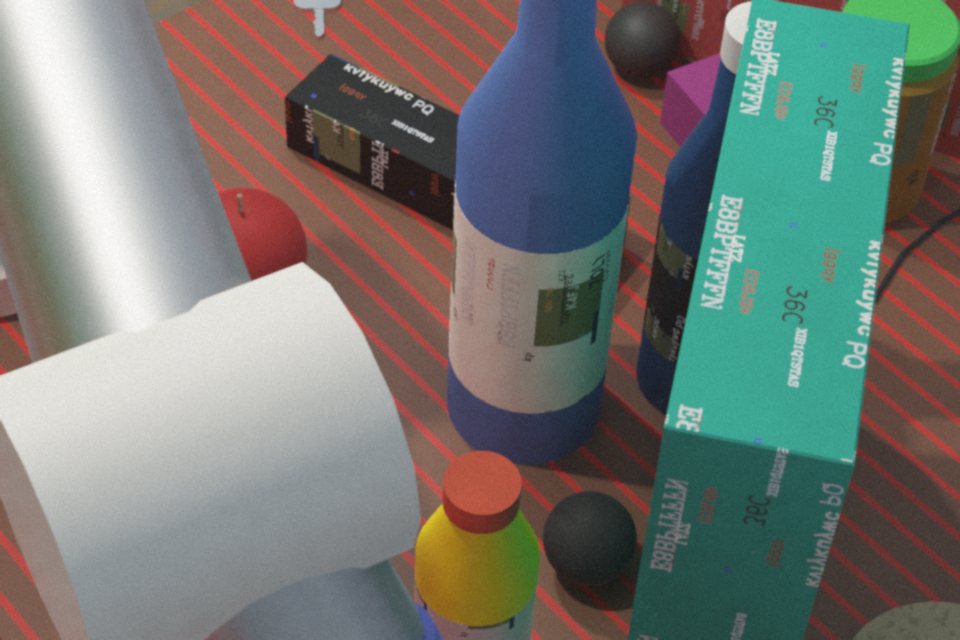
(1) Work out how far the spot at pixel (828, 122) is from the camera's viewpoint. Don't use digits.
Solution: Seventy-four centimetres.
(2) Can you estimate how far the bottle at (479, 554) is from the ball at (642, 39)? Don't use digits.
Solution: Forty-three centimetres.
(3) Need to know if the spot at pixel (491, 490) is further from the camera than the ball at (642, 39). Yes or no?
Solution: No.
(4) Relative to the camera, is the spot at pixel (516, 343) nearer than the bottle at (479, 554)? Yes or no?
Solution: No.
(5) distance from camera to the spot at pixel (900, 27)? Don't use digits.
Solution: Seventy-eight centimetres.
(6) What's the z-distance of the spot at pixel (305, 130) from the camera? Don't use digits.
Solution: One hundred nine centimetres.
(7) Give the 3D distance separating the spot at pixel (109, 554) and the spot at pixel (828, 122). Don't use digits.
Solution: Thirty-seven centimetres.
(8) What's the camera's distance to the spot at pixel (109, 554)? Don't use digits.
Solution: Forty-seven centimetres.
